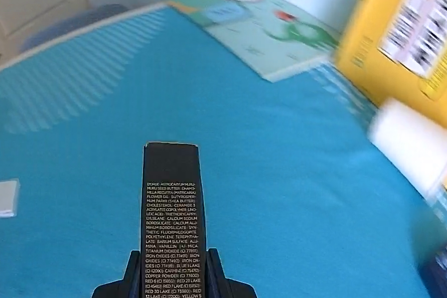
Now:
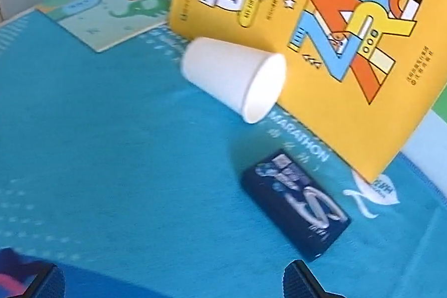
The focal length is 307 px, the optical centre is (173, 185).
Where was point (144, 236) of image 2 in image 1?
out of view
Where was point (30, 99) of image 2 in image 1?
[192, 124]
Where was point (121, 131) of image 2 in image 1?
[312, 192]
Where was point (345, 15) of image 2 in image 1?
out of view
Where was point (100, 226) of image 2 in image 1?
out of view
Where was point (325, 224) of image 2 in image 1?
out of view
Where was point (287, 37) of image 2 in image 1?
out of view
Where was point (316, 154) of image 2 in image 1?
out of view
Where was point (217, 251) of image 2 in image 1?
out of view
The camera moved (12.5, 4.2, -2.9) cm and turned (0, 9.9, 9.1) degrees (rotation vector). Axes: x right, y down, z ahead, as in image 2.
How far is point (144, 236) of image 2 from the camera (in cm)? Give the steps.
Same point in image 1: out of view, so can't triangulate
Estimated depth ≈ 23.6 cm
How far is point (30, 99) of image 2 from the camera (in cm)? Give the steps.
Same point in image 1: (192, 124)
Lens distortion: too large to triangulate
Estimated depth ≈ 31.9 cm
